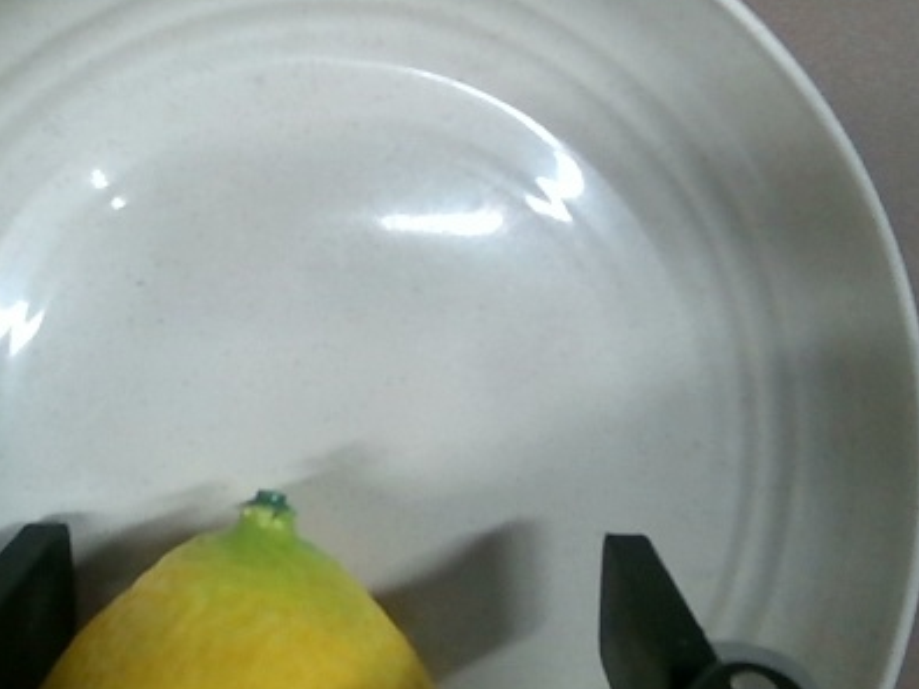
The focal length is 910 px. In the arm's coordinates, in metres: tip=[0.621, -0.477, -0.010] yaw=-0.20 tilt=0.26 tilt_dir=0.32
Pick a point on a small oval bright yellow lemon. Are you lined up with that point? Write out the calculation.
Small oval bright yellow lemon: pixel (236, 655)
Spot straight below the gripper: (336, 576)
Gap right in the image ~ -0.021 m
Gap up in the image ~ 0.008 m (measured parallel to the ground, though from here the point appears below the landing spot)
Image right, in the arm's axes = (cos(yaw), sin(yaw)) = (cos(-0.20), sin(-0.20)) = (0.980, -0.199)
Image up, in the arm's axes = (-sin(yaw), cos(yaw)) = (0.199, 0.980)
Move = gap right * image right + gap up * image up = -0.021 * (0.980, -0.199) + 0.008 * (0.199, 0.980) = (-0.019, 0.012) m
Target = tip + move = (0.621, -0.477) + (-0.019, 0.012) = (0.602, -0.465) m
Length of the move = sqrt((-0.019)**2 + 0.012**2) = 0.022 m
Lined up (within 0.02 m)? 0.022 >= 0.02, so no
